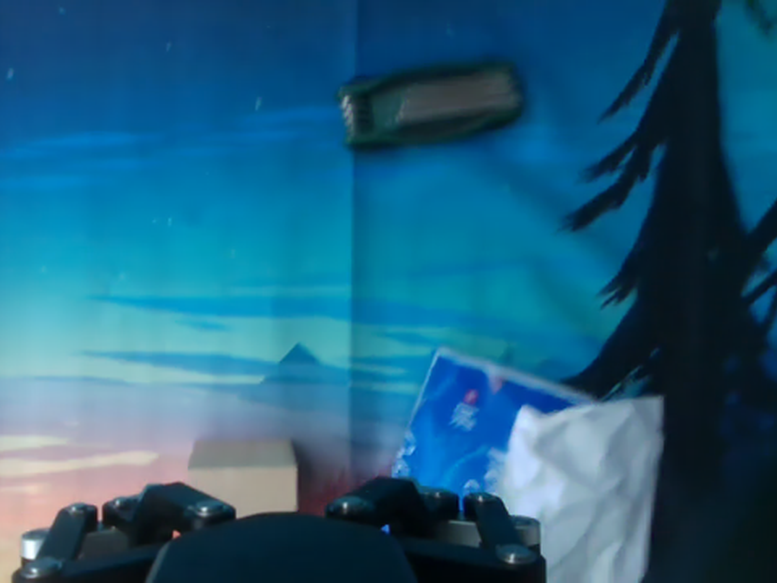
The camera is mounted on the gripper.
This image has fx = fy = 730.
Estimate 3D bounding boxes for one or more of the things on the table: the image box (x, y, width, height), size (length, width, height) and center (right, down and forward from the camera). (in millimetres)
1. blue plastic packet: [392, 350, 200, 144], [85, 78, 45], [53, 80, 441] mm

